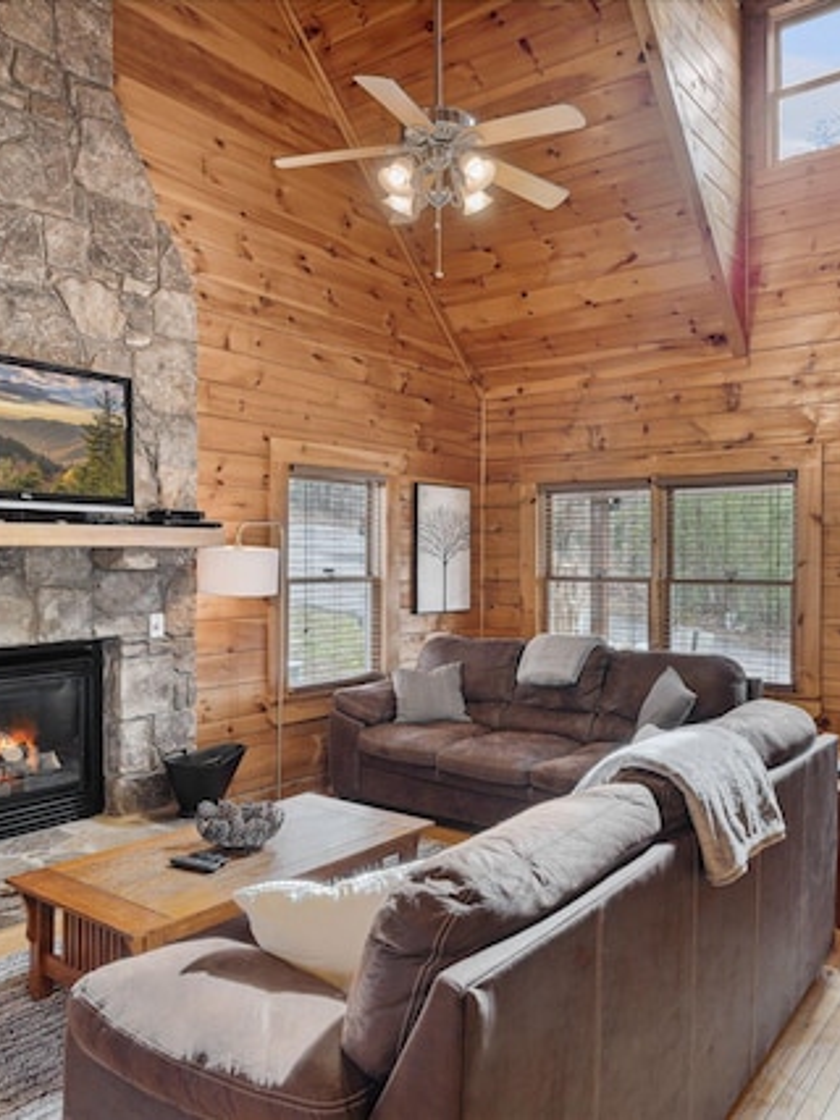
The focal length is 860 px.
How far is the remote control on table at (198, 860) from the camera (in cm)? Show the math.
Endpoints: (171, 857), (226, 864)
True size ≈ 18.0 cm
Size in the image = √((226 − 171)² + (864 − 857)²) = 55 px
Depth = focal length × true size / size in the image = 860 × 18.0 / 55 = 281.5 cm
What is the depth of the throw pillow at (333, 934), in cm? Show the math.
Endpoints: (233, 897), (390, 896)
True size ≈ 31.7 cm
Size in the image = √((390 − 233)² + (897 − 896)²) = 157 px
Depth = focal length × true size / size in the image = 860 × 31.7 / 157 = 173.6 cm
